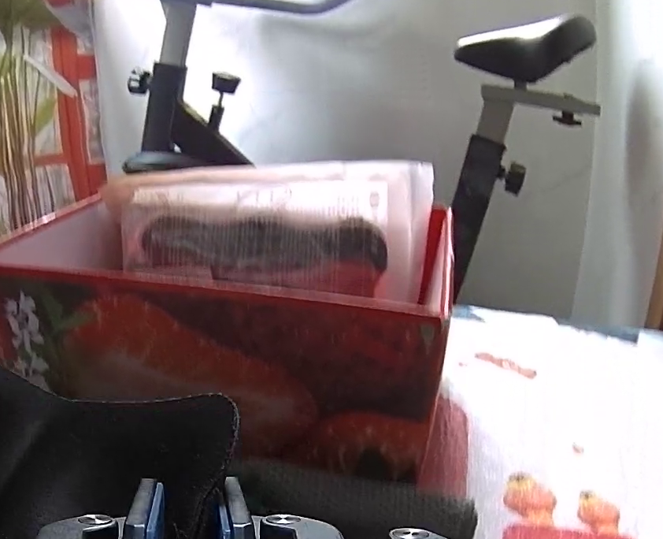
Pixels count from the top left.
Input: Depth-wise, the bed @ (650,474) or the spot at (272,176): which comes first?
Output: The bed @ (650,474).
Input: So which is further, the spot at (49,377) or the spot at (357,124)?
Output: The spot at (357,124).
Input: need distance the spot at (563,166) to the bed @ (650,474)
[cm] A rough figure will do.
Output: 94 cm.
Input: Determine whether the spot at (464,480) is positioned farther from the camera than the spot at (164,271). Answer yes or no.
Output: No.
